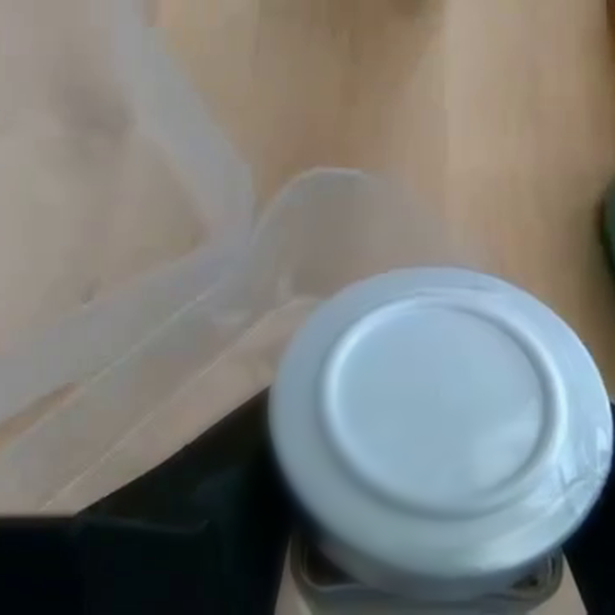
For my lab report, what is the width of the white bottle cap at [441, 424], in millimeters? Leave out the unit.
43
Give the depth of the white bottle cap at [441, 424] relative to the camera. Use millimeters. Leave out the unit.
70
